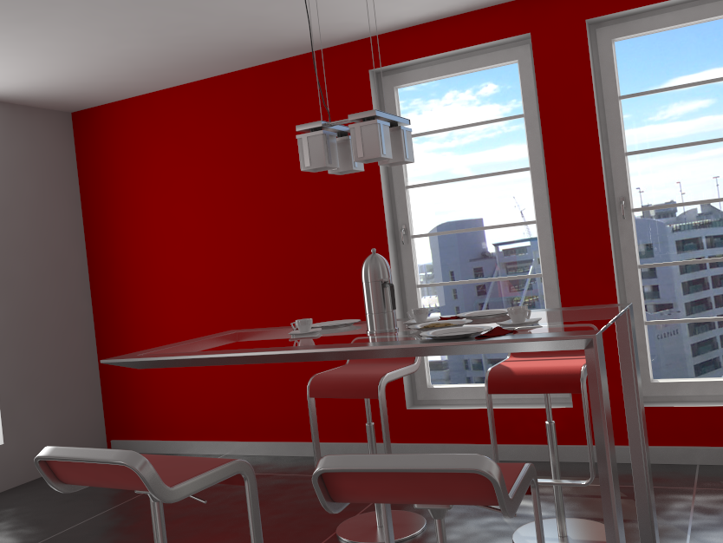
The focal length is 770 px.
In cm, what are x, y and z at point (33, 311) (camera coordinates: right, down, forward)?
(-229, 28, 533)

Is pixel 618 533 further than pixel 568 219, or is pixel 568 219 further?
pixel 568 219

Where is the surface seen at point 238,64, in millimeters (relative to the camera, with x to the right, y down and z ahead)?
(-803, -1354, 4984)

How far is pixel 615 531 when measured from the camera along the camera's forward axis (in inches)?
78.3

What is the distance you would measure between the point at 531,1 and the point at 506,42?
0.90ft

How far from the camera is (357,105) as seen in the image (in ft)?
15.6

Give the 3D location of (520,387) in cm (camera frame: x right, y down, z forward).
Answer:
(64, 46, 311)

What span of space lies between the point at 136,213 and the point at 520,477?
4.43 m

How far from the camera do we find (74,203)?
575 centimetres

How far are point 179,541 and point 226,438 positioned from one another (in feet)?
5.43

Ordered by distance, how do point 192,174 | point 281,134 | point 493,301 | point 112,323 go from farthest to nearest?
point 112,323, point 192,174, point 281,134, point 493,301

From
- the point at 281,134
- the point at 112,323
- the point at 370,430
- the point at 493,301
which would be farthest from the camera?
the point at 112,323

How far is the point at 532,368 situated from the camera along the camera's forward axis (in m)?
3.14

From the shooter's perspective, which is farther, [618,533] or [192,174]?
[192,174]

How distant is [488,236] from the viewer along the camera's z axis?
181 inches

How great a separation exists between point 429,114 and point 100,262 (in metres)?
2.77

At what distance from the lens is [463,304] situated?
4685 millimetres

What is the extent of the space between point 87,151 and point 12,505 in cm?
257

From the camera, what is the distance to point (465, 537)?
339 centimetres

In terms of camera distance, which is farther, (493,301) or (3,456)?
(3,456)

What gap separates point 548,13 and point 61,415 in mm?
4199

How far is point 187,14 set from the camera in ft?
12.8

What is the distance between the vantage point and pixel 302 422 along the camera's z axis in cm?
508
